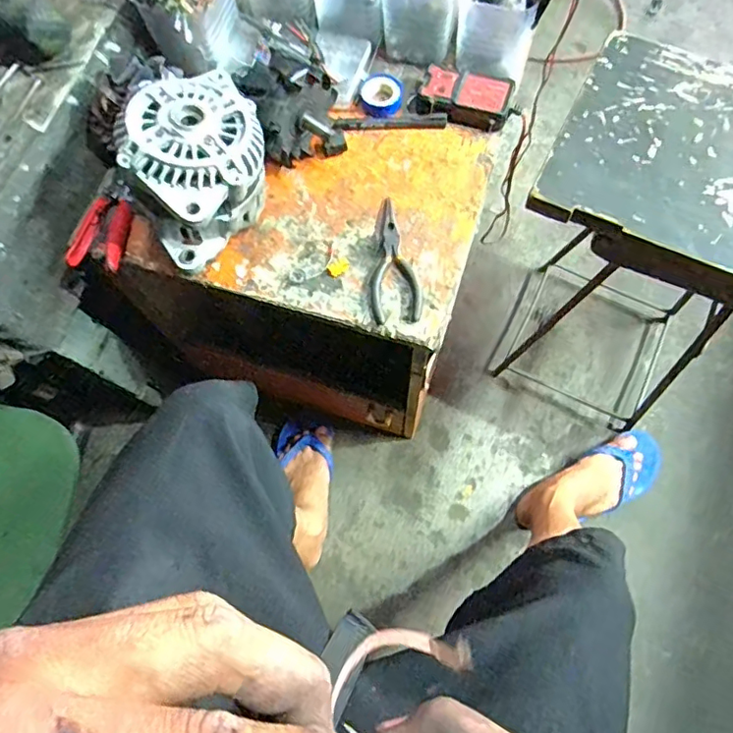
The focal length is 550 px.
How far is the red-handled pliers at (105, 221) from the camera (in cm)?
62.2
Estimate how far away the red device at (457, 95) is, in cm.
65.6
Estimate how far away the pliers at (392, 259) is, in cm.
59.5
